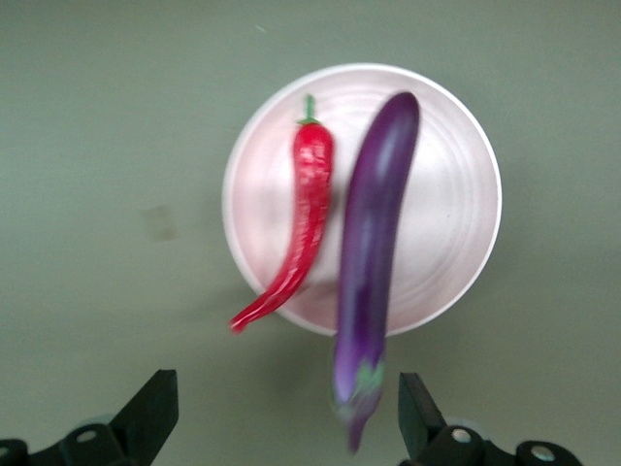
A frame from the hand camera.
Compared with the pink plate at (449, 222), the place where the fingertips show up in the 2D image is lower.
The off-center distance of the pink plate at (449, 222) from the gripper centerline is 5 inches right.
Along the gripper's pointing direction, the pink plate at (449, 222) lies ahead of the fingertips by 5 inches.
